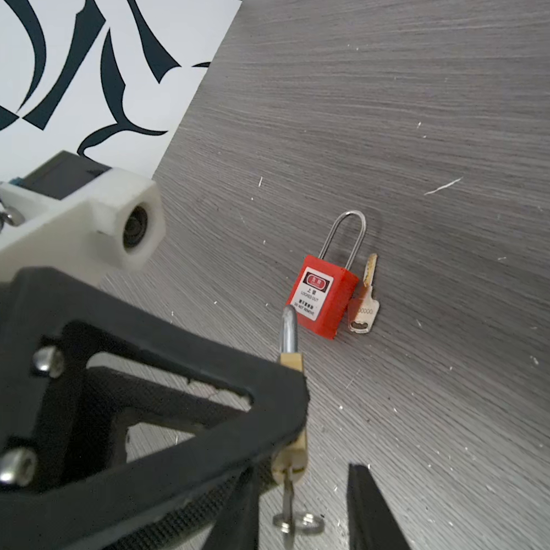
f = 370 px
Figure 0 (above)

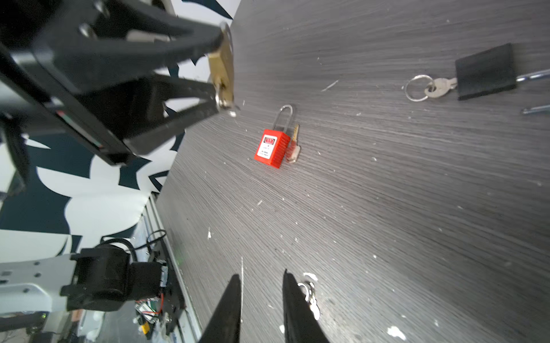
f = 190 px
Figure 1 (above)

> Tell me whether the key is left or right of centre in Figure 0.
Right
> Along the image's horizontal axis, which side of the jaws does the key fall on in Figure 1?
Right
